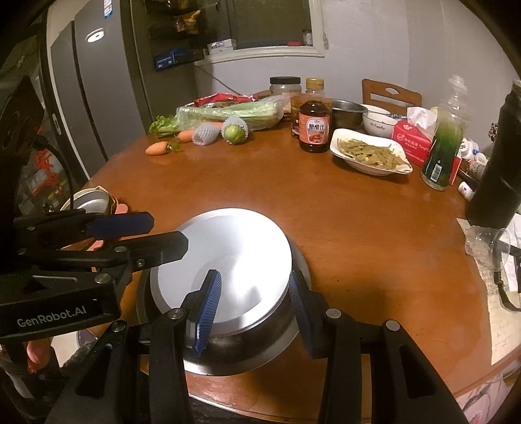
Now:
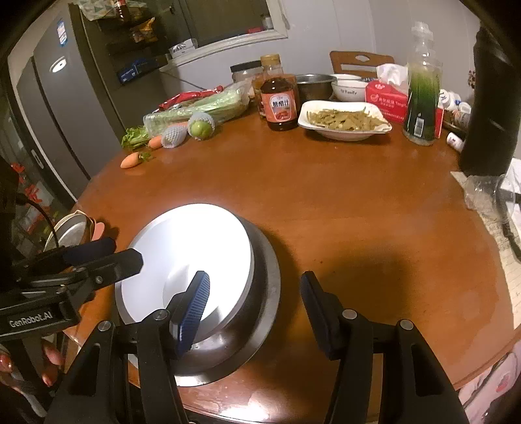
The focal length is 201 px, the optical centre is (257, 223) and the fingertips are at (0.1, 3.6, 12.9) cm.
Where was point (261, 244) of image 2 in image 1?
[297, 258]
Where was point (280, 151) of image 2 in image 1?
[309, 171]
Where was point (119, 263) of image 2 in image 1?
[165, 246]
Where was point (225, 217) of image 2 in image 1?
[271, 227]
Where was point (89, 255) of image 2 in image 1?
[122, 229]
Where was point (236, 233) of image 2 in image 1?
[280, 245]
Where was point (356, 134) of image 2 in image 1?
[379, 170]
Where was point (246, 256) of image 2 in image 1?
[287, 268]
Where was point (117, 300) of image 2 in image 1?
[152, 285]
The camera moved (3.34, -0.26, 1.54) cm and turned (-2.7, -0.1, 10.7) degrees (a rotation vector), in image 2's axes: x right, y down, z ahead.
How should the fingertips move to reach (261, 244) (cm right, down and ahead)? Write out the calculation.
Same point in image 1: (297, 258)
Lens distortion: small
Corrected for the turn = (297, 258) rotated by (2.7, 0.1, -10.7) degrees = (302, 240)
Shift in x = 302 - 261 = 41 px
Pixels from centre = 302 - 257 = 45 px
Depth = (focal length * move right - pixels from centre * move ahead) / shift = (201 * 3.34 - 45 * 1.54) / 41 = (671.34 - 69.3) / 41 = 602.04 / 41 = 14.7 cm
Right of the camera = (x - centre x) * depth / focal length = (261 - 257) * 14.7 / 201 = 0.3 cm
Down from the camera = (y - centre y) * depth / focal length = (244 - 223) * 14.7 / 201 = 1.5 cm
From the fingertips = (right, down, depth) - fingertips = (0.3, 1.5, 14.7) - (0.1, 3.6, 12.9) = (0.2, -2.1, 1.8) cm
Is that point where the fingertips would close? no
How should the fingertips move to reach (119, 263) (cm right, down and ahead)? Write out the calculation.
Same point in image 1: (165, 246)
Lens distortion: too large to triangulate
Depth ~ 11.1 cm
Right of the camera ~ -9.3 cm
Down from the camera ~ 2.7 cm
From the fingertips = (right, down, depth) - fingertips = (-9.3, 2.7, 11.1) - (0.1, 3.6, 12.9) = (-9.4, -0.9, -1.8) cm
Is that point where the fingertips would close? no
